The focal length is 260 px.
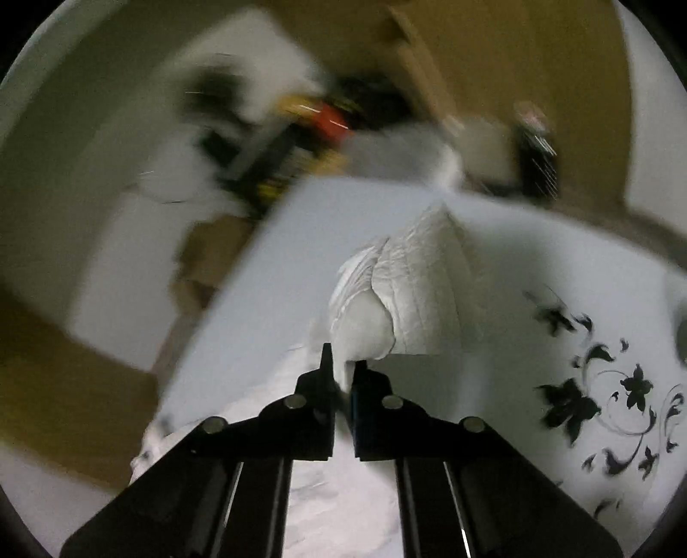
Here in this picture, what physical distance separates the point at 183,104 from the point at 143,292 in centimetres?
132.9

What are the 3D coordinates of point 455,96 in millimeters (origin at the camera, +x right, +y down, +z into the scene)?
(530, -879, 903)

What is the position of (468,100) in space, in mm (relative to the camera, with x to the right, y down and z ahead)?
(581, -851, 878)

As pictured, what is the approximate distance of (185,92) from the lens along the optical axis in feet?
3.815

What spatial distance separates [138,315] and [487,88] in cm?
248.6

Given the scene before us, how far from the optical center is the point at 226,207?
1692 mm

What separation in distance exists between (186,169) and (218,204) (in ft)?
1.168

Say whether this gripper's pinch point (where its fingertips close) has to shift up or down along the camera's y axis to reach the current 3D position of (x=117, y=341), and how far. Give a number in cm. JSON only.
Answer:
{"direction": "down", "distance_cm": 38.0}

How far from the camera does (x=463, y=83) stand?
810 millimetres

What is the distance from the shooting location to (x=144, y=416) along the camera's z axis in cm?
121.3

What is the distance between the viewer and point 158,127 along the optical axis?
3.834ft

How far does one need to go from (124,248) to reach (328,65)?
6.321ft

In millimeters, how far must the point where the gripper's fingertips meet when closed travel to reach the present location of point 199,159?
1854

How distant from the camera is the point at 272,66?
4.660ft

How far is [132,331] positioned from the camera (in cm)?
150.7

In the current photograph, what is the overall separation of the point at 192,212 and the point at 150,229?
32.3 cm

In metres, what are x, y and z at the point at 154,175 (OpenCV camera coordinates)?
(-1.220, -0.724, 1.291)

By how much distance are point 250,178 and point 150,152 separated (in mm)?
753

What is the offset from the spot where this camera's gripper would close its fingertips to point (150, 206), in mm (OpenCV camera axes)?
(-1262, -567, 1217)

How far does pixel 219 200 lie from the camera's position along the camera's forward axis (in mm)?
1640

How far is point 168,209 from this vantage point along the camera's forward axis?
1.437 meters
